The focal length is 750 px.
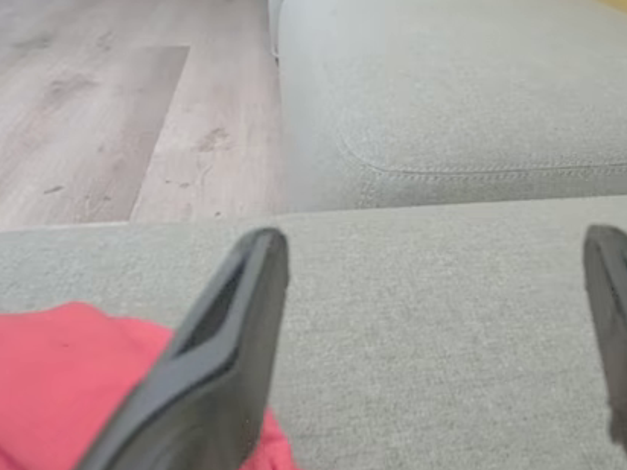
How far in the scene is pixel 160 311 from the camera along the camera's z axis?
0.345 metres

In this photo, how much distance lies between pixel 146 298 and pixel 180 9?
2.616 meters

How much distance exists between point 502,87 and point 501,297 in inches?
16.29

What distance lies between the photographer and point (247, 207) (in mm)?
1310

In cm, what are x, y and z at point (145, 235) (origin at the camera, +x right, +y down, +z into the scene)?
(-9.1, 0.0, 43.2)

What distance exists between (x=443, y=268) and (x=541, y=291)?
0.166 feet

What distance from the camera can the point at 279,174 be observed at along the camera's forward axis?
4.673ft

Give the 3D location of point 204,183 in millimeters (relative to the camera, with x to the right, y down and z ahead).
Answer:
(-192, -95, 1399)

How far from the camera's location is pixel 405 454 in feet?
0.833

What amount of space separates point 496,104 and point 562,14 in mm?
468

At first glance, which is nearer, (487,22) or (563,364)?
(563,364)

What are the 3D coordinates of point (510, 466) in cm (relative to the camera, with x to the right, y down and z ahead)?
(6.6, 7.7, 24.5)

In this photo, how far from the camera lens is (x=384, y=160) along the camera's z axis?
0.616 m

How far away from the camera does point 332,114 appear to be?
726 mm

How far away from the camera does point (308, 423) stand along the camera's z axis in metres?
0.270

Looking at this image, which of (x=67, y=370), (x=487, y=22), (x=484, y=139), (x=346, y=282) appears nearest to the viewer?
(x=67, y=370)

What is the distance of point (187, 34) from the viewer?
97.71 inches

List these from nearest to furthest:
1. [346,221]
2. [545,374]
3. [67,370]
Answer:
[67,370]
[545,374]
[346,221]

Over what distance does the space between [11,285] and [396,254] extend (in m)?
0.187

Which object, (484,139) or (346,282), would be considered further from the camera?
(484,139)

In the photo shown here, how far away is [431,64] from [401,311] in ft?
1.647

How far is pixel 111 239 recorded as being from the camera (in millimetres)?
430

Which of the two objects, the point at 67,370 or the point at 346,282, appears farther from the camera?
the point at 346,282
